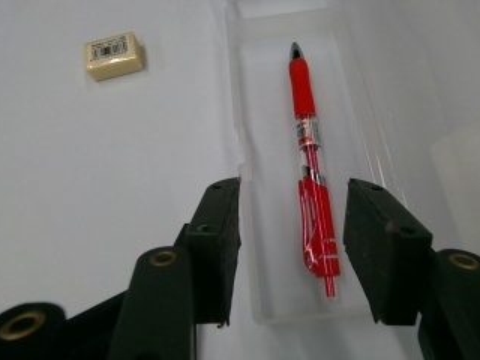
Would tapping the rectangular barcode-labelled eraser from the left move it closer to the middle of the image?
Yes.
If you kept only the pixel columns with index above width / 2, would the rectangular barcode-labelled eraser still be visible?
No.
